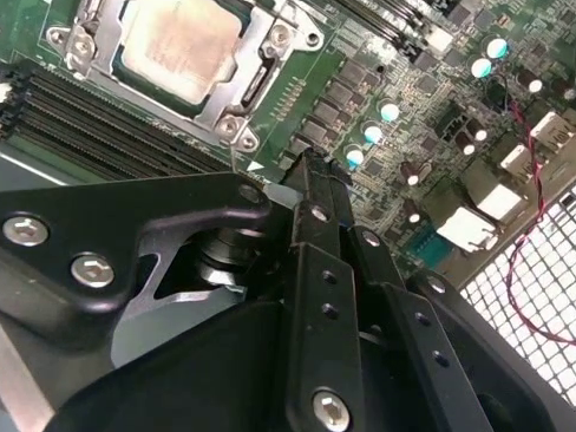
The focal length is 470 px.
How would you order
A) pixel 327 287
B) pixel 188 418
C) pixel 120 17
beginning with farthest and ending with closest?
pixel 120 17 → pixel 327 287 → pixel 188 418

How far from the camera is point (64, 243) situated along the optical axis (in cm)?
7.1

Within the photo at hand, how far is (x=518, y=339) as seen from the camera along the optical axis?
0.592ft

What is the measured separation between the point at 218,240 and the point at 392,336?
0.043 m

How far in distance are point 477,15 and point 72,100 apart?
0.180 meters

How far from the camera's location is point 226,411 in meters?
0.064

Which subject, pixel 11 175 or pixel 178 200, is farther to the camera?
pixel 11 175

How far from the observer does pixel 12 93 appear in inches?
7.76

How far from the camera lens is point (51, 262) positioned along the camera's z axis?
6.7 centimetres

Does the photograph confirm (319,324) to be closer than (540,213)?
Yes

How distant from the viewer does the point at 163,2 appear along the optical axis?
0.181 metres

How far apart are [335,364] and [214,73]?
15.5cm

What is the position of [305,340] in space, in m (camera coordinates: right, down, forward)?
(0.003, 0.019, 0.073)

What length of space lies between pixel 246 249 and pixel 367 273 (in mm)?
28

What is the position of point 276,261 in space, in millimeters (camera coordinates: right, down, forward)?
(-3, 10, 108)

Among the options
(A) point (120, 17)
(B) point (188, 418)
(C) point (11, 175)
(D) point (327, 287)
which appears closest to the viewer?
(B) point (188, 418)

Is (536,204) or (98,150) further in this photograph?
(98,150)

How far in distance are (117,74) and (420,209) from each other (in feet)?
0.517

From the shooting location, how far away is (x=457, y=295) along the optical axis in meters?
0.116

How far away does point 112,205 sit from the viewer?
0.084 meters

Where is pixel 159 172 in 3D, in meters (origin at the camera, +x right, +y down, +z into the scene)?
(-0.063, -0.021, 0.230)

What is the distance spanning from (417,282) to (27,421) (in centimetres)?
8.5

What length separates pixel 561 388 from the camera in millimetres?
156
